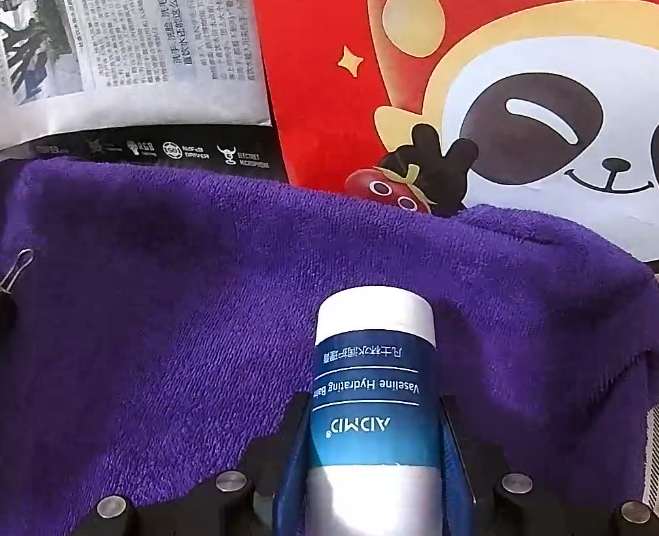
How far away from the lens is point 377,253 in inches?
5.13

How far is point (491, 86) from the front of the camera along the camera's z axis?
93mm

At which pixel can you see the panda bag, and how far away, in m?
(595, 55), 0.073 m

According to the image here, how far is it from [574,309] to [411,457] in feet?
0.228

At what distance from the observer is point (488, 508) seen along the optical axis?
0.061 m

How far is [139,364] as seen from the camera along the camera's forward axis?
140 mm

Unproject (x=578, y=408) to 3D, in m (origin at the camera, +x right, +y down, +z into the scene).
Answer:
(0.077, 0.043, 0.103)

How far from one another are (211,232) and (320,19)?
0.283ft

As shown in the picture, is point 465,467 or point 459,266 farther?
point 459,266

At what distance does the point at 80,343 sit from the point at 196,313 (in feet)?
0.191

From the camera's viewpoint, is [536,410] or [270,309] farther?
[270,309]

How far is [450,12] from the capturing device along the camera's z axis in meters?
0.083

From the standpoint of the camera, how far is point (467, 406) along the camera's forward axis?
121 millimetres

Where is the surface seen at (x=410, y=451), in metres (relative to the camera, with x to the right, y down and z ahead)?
(0.018, 0.042, 0.084)

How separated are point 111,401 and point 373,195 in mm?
126

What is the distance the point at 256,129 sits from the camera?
148 millimetres

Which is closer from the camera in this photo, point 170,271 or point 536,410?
point 536,410

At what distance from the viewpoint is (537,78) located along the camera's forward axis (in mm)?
86
